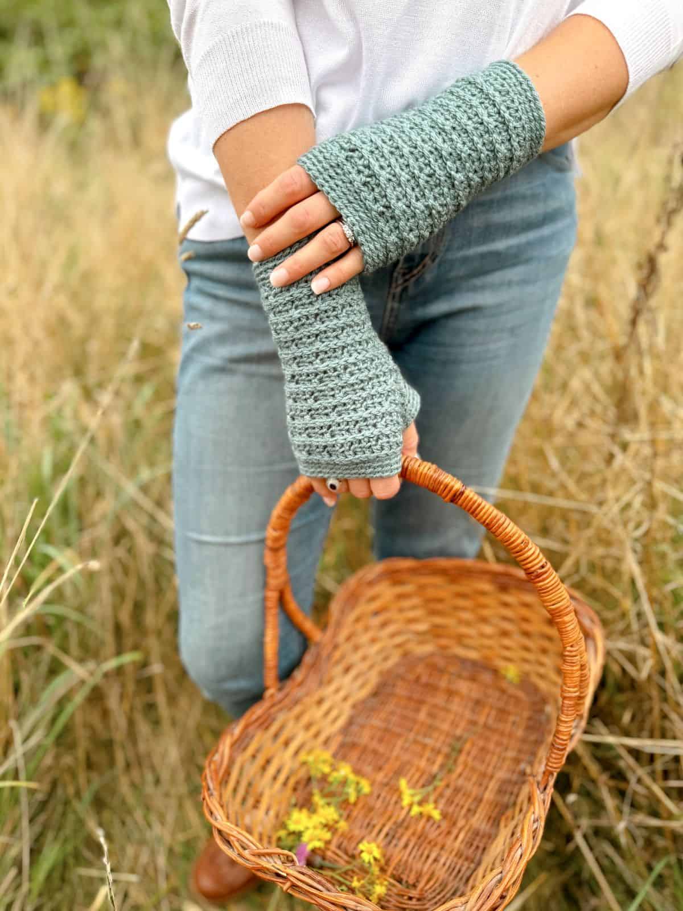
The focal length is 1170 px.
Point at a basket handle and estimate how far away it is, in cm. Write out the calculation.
Pixel: (498, 530)
Opposite edges: (266, 533), (583, 640)
Apparent size = √((583 - 266)² + (640 - 533)²) = 335 px
Real size ≈ 27.1 cm
Depth = focal length × real size / apparent size = 1170 × 27.1 / 335 = 94.6 cm
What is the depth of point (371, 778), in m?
1.140
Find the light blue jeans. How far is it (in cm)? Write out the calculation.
Pixel: (432, 343)
Opposite edges: (182, 657), (569, 156)
Apparent size = √((569 - 182)² + (657 - 156)²) = 633 px
Real size ≈ 55.7 cm
Depth = focal length × real size / apparent size = 1170 × 55.7 / 633 = 103.0 cm
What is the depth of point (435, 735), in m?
1.188
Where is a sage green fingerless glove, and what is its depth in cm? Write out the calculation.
Pixel: (429, 160)
Opposite edges: (340, 212), (537, 95)
Apparent size = √((537 - 340)² + (212 - 95)²) = 229 px
Real size ≈ 16.6 cm
Depth = focal length × real size / apparent size = 1170 × 16.6 / 229 = 84.8 cm
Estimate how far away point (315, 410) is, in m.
0.871
